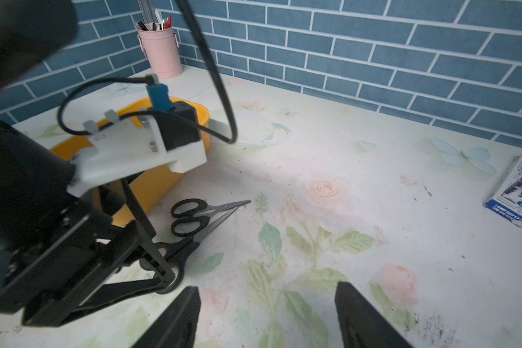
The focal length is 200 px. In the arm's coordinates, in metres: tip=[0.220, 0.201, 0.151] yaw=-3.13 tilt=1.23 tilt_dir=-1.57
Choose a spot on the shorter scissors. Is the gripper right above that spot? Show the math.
Shorter scissors: pixel (187, 217)
Spot straight below the gripper: (262, 340)
Error right in the picture ≈ -0.110 m
Error up in the picture ≈ 0.131 m
Picture right, in the arm's axes = (cos(yaw), sin(yaw)) = (cos(-3.13), sin(-3.13)) = (-1.000, -0.012)
Picture up, in the arm's axes = (-sin(yaw), cos(yaw)) = (0.012, -1.000)
Move = error right * picture right + error up * picture up = -0.110 * (-1.000, -0.012) + 0.131 * (0.012, -1.000) = (0.112, -0.130) m
Goal = tip + move = (0.220, 0.201) + (0.112, -0.130) = (0.332, 0.071) m
Distance to move = sqrt(0.112^2 + (-0.130)^2) = 0.172 m
Lined up (within 0.02 m)? 0.172 >= 0.02, so no
